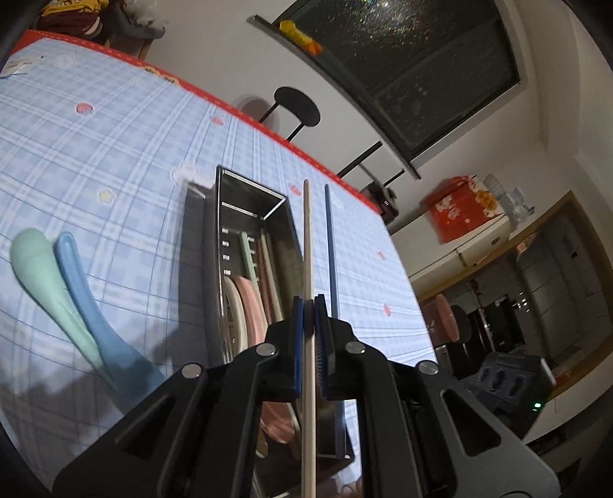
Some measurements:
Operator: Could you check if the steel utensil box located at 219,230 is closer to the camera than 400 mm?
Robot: yes
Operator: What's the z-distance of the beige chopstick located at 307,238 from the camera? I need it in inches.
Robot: 6.1 in
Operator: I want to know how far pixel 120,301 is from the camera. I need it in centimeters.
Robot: 12.3 cm
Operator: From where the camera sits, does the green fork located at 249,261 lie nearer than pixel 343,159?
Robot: yes
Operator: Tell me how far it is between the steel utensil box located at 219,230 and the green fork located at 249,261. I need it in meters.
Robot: 0.059 m
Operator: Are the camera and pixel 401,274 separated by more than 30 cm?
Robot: yes
